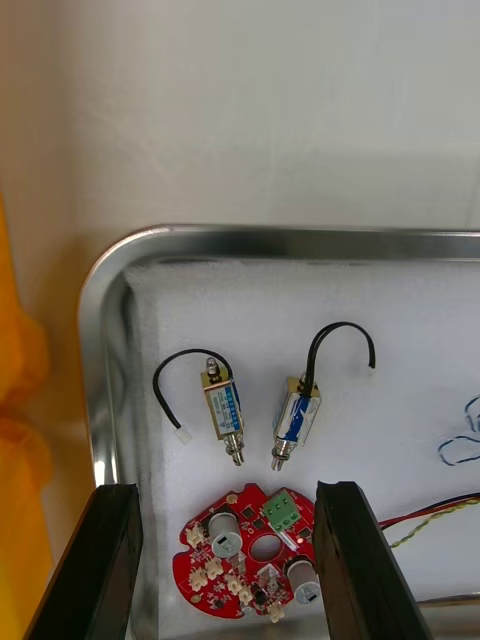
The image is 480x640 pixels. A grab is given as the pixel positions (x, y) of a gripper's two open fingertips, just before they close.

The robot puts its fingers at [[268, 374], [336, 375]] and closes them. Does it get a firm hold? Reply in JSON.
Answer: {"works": true}

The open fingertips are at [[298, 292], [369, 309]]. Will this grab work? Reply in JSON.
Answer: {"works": false, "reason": "misses"}

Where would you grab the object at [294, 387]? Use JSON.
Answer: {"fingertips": [[264, 400], [331, 412]]}

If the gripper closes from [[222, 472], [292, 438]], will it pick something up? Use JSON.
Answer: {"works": false, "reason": "blocked"}

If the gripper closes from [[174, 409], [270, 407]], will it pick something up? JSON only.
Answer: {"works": true}

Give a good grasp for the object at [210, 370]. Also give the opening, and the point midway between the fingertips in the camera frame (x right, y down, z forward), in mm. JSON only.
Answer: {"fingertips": [[190, 416], [261, 395]], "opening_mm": 37, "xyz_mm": [-2, 47, 194]}

